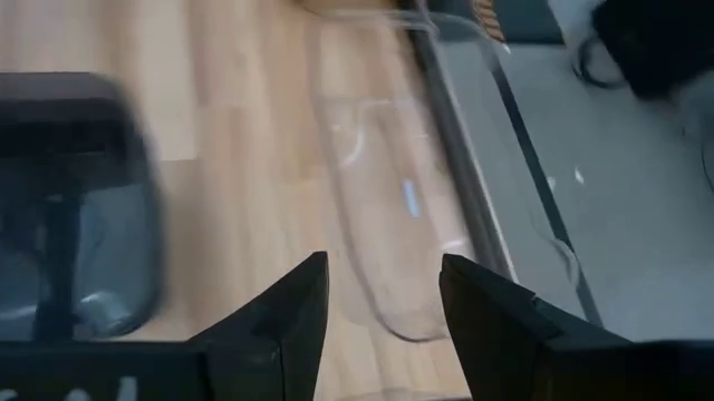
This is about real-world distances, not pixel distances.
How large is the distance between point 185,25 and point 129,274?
256 mm

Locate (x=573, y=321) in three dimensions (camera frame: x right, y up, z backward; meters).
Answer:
(0.039, -0.021, -0.063)

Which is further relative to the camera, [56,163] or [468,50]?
[468,50]

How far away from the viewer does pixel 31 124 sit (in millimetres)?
217

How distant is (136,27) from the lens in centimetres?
35.4

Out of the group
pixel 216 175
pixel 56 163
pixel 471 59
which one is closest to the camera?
pixel 56 163

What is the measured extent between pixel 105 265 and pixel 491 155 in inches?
15.97

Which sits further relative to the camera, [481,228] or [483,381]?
[481,228]

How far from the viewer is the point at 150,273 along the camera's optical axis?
0.934 ft

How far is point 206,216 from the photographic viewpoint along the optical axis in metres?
0.313

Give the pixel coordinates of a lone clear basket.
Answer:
[386,212]

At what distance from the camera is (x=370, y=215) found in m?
0.357

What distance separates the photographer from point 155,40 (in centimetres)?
35.4

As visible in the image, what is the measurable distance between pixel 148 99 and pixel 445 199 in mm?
308

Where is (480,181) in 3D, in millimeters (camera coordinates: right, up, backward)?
(138, 23, -396)

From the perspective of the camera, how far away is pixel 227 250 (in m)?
0.308

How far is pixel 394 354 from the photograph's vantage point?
323 millimetres

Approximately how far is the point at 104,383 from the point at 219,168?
0.316 metres
